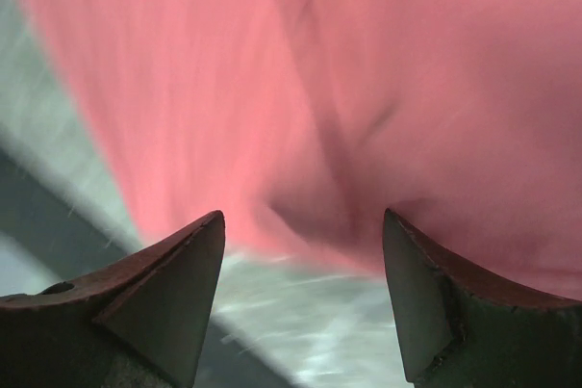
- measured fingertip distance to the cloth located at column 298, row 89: 0.050 meters
